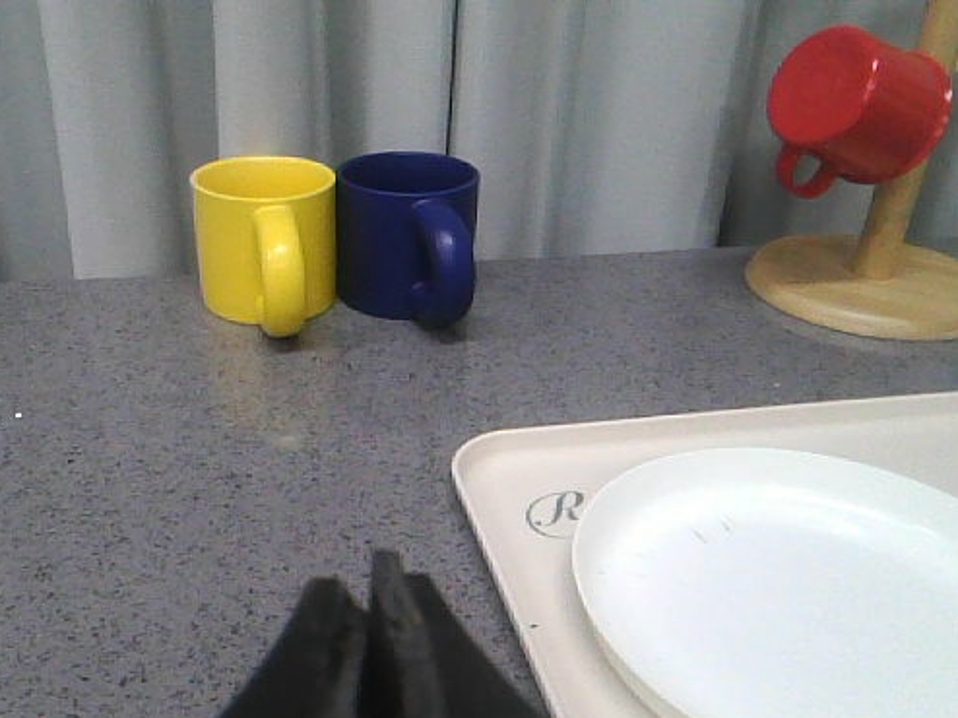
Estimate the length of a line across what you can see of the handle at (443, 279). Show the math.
True size ≈ 7.1 cm
Edge pixels: (443, 200), (443, 325)
Apparent size = 325 - 200 = 125 px
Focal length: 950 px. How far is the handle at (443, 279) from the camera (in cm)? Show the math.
Depth = focal length * true size / apparent size = 950 * 7.1 / 125 = 54.0 cm
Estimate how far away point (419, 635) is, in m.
0.101
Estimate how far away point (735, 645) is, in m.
0.351
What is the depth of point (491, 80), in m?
0.608
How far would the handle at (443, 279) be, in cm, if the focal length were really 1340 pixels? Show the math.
Depth = focal length * true size / apparent size = 1340 * 7.1 / 125 = 76.1 cm
